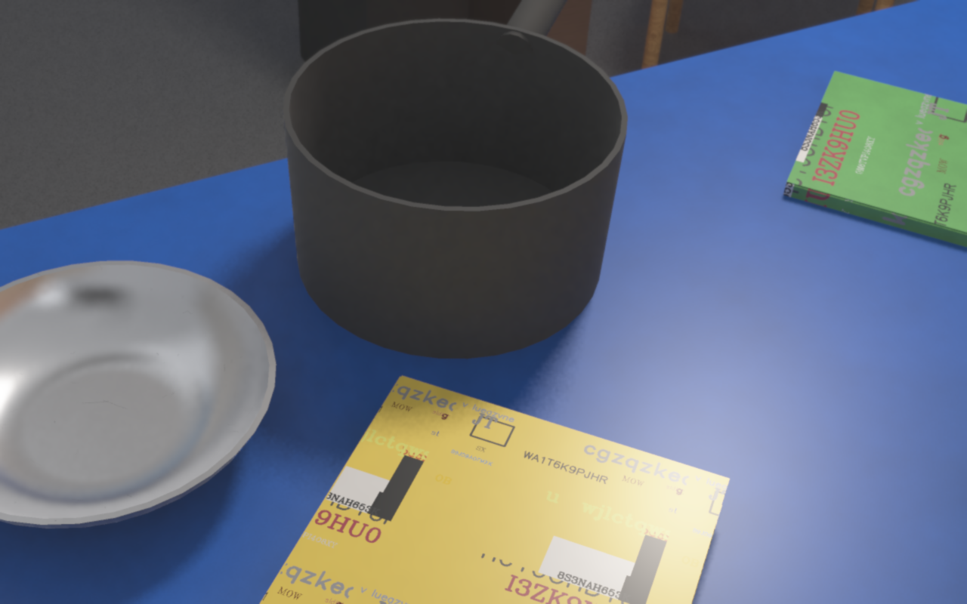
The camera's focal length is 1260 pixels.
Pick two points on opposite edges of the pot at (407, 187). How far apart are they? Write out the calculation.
Actual span ≈ 16.0 cm
Endpoints: (292, 199), (619, 167)
Span in pixels = √((619 - 292)² + (199 - 167)²) = 329 px
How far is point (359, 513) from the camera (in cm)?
52.6
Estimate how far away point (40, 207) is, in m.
2.151
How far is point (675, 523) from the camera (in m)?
0.531
